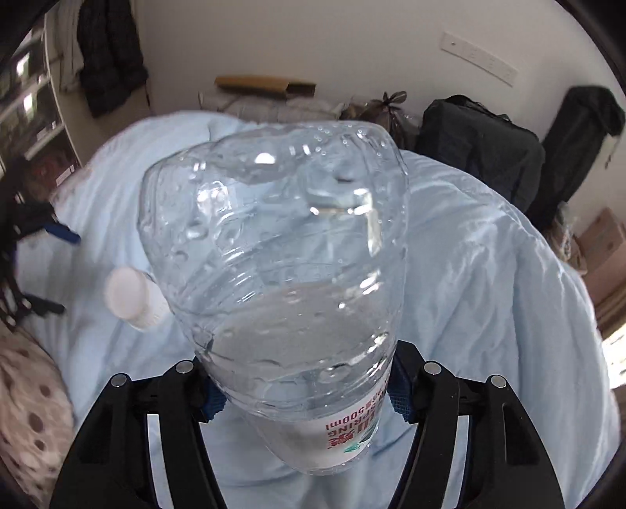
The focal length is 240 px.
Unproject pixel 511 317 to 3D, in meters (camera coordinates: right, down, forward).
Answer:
(0.227, 0.061, 0.191)

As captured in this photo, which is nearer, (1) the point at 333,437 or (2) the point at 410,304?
(1) the point at 333,437

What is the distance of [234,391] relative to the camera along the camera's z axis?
6.5cm

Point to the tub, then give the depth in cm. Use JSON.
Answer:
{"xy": [130, 299], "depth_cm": 18.5}

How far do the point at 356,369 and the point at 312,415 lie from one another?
0.068 feet

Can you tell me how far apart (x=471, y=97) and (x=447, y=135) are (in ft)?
0.946

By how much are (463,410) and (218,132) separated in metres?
0.460

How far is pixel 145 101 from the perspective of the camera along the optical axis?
1.239 m

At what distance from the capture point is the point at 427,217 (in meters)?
0.281

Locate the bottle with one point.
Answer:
[282, 243]

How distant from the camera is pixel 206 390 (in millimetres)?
73

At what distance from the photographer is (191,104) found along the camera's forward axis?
1258 millimetres

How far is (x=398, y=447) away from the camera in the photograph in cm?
16.7

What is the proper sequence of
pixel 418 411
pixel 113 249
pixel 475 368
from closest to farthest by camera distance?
pixel 418 411
pixel 475 368
pixel 113 249

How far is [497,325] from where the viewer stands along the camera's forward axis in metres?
0.196

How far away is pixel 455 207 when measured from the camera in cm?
27.7

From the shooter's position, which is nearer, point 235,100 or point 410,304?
point 410,304

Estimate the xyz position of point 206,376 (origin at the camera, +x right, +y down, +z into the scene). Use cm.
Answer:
(-3.9, 4.4, 8.0)

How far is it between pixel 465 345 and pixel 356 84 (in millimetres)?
1075
